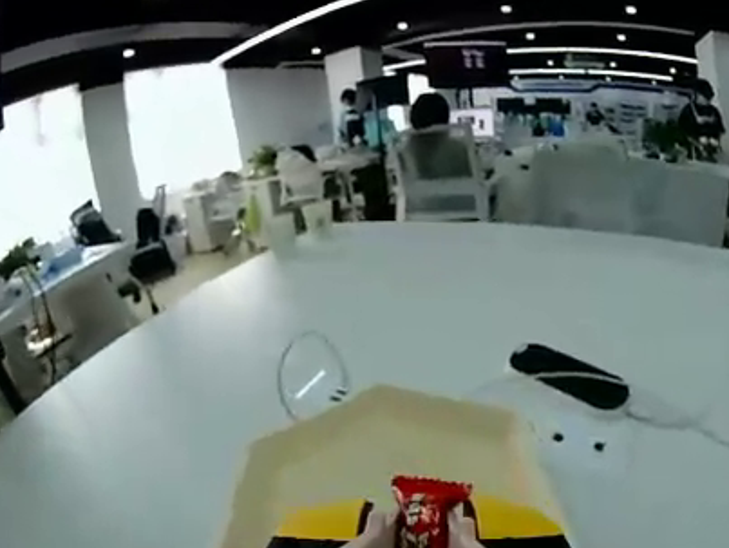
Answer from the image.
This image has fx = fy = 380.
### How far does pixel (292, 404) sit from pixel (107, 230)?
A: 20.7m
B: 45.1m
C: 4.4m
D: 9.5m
C: 4.4m

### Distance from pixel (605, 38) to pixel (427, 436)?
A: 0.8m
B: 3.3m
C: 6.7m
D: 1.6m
C: 6.7m

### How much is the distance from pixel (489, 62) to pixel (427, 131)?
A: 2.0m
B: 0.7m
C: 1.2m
C: 1.2m

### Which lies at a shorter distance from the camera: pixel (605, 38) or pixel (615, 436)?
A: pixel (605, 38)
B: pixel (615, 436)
B: pixel (615, 436)

